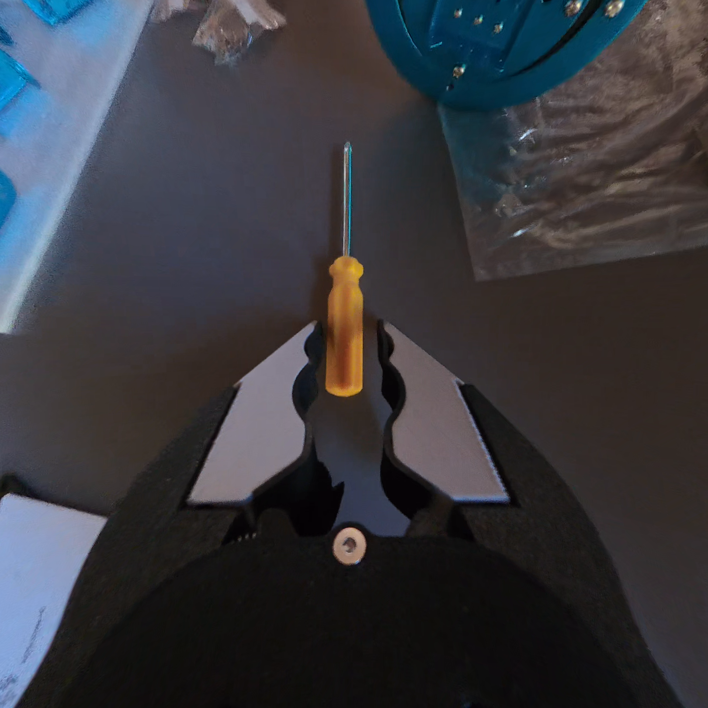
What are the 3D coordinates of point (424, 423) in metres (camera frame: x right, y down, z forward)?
(0.019, 0.019, 0.081)

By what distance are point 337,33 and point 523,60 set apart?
0.133m

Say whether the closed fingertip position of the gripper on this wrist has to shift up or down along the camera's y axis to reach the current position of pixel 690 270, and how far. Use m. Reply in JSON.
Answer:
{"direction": "up", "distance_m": 0.027}

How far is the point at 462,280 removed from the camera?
0.158 meters

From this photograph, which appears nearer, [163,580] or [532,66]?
[163,580]

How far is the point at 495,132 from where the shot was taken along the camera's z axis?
0.175 m

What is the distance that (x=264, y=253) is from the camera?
0.559 ft

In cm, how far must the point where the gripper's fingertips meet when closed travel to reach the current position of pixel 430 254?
5.9

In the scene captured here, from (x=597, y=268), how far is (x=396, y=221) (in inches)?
4.21

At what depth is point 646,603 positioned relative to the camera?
122mm

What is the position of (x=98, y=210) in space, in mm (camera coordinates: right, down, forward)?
(-159, -89, 185)

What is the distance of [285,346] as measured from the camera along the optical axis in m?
0.114

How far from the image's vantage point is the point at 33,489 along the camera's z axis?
0.494ft

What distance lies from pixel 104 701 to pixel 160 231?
0.202 m

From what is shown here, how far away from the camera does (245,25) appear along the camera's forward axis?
201 millimetres

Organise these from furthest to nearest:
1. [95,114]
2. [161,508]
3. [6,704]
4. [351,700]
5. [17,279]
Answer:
[95,114]
[17,279]
[6,704]
[161,508]
[351,700]

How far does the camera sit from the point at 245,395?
0.090 meters

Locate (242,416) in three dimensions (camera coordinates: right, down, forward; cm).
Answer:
(-3.1, 1.7, 8.3)

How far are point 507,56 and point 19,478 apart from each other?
12.61 inches

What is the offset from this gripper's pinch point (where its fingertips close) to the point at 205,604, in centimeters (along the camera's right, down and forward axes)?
(-2.2, 5.2, -10.8)

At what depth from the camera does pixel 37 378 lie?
0.164 metres

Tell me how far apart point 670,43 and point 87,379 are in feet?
1.278

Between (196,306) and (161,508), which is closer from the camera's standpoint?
(161,508)

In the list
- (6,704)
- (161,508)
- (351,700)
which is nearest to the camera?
(351,700)

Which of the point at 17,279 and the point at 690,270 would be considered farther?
the point at 17,279

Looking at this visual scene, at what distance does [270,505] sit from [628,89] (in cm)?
28.0

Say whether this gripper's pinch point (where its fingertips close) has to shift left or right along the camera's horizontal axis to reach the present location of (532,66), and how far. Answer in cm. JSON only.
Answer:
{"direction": "right", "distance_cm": 8.6}
